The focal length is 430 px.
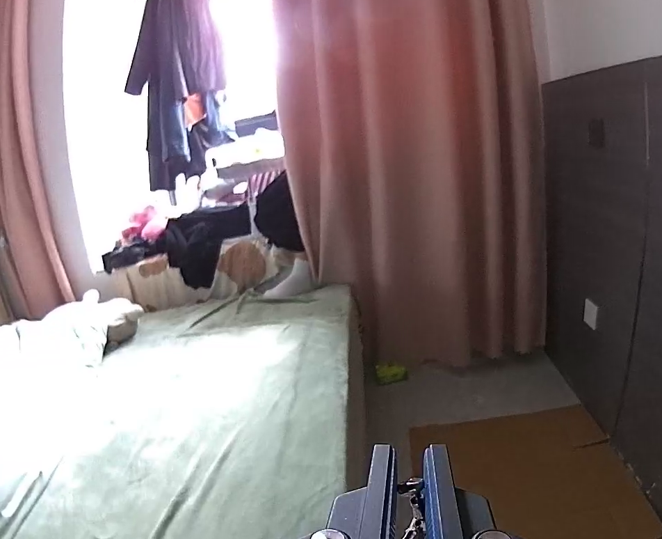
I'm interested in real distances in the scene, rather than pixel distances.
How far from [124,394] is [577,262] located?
1.53m

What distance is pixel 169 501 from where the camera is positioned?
0.67 m

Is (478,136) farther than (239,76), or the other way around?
(239,76)

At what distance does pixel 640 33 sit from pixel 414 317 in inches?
51.87

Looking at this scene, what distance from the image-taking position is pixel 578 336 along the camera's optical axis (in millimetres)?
1346

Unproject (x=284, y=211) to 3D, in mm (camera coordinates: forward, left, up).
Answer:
(1692, 186, 232)

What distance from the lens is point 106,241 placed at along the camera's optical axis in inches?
75.63

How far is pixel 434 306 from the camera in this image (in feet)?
5.35

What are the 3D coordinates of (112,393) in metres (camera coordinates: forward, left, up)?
(1.111, 0.656, -0.326)

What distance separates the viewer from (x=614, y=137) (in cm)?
100.5

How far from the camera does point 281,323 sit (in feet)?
4.52

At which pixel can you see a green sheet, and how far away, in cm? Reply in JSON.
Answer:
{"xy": [182, 420], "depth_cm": 92.4}

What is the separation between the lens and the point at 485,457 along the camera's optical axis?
1.19m

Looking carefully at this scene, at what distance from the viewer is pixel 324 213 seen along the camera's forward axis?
1561mm

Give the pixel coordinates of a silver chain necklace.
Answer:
(413, 531)

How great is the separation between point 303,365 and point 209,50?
177.5 cm

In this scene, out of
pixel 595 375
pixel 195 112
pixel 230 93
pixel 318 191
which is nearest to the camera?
pixel 595 375

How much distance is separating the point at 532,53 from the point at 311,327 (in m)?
1.29

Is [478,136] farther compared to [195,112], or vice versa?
[195,112]
